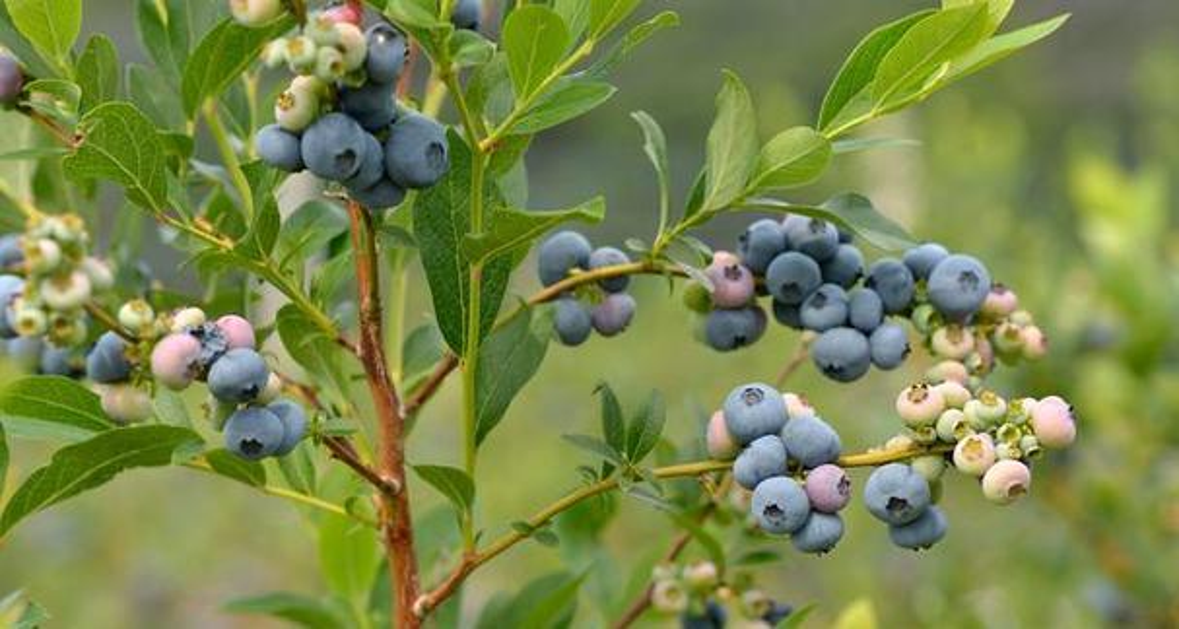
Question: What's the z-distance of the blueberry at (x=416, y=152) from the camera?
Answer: 18.7 inches

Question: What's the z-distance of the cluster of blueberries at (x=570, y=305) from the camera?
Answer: 22.3 inches

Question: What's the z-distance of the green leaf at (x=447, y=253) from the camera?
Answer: 20.3 inches

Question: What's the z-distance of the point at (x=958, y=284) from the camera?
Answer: 21.6 inches

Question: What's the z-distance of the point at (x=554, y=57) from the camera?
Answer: 19.5 inches

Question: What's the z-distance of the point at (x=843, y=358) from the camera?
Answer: 21.5 inches

